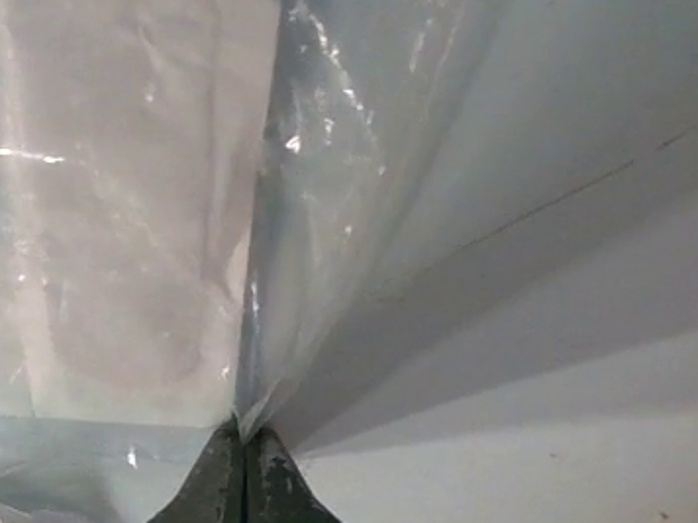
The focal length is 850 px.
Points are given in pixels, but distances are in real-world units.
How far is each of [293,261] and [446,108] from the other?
30 millimetres

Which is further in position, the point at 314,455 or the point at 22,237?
the point at 314,455

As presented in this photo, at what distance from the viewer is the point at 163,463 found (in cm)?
14.9

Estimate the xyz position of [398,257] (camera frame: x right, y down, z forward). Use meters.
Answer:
(0.006, 0.000, 0.119)

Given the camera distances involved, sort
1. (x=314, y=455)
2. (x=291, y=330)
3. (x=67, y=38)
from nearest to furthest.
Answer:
(x=67, y=38) < (x=291, y=330) < (x=314, y=455)

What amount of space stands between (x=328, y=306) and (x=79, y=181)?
4.0 centimetres

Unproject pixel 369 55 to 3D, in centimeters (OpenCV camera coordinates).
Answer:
(0.2, -2.3, 9.9)

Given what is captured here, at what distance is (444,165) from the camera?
10.9 cm

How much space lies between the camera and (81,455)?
0.15 meters

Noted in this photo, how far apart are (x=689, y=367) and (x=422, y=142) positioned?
2.38 inches

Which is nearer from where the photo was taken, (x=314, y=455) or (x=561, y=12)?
(x=561, y=12)

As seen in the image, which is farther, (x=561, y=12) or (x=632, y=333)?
(x=632, y=333)

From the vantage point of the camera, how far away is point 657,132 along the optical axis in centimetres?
10.8

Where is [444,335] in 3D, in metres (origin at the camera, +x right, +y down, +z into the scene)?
(0.014, 0.011, 0.130)

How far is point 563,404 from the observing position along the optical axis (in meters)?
0.14

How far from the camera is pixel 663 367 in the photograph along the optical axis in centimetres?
13.5

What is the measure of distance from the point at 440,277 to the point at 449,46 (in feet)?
0.11

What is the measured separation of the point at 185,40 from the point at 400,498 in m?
0.10

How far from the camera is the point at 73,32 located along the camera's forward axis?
94 mm

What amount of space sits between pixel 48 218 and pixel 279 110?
0.04 m

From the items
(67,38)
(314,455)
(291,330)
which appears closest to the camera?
(67,38)

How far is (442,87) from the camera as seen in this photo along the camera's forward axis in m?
0.10

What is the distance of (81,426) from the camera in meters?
0.14
